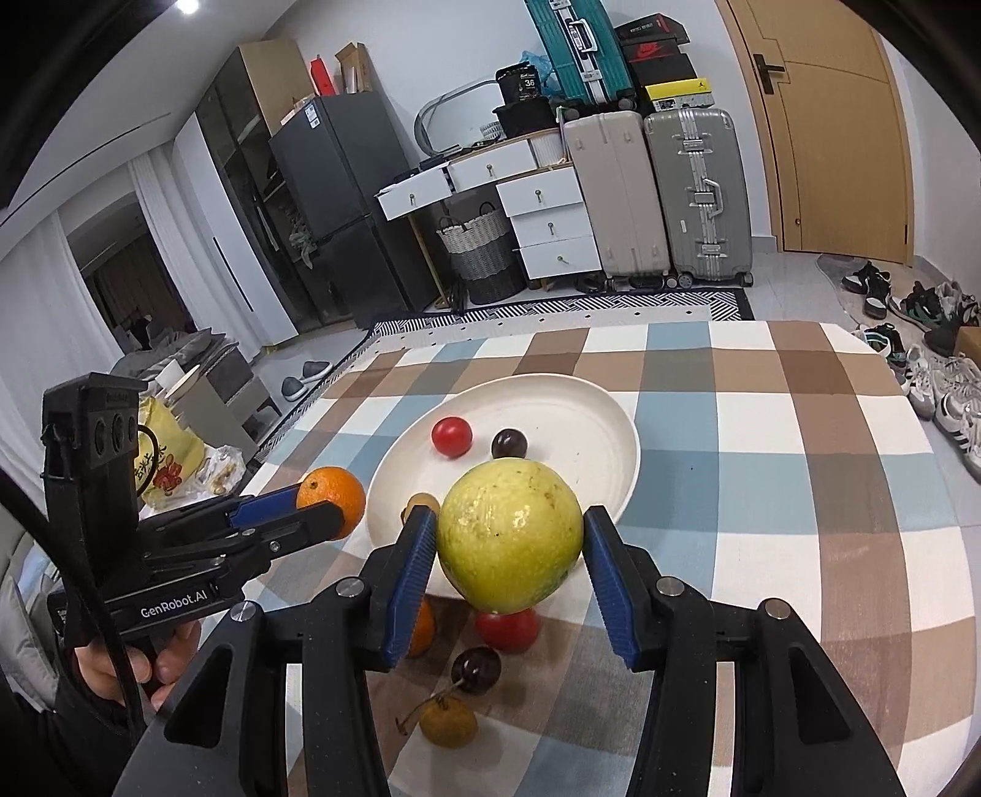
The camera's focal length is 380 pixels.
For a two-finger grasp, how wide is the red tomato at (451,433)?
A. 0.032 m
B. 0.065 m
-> A
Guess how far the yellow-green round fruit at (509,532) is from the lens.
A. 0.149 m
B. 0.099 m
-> B
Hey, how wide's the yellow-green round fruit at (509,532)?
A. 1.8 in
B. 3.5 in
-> A
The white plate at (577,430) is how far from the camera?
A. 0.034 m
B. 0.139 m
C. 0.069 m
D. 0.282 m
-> D
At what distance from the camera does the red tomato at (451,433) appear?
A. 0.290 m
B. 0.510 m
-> A
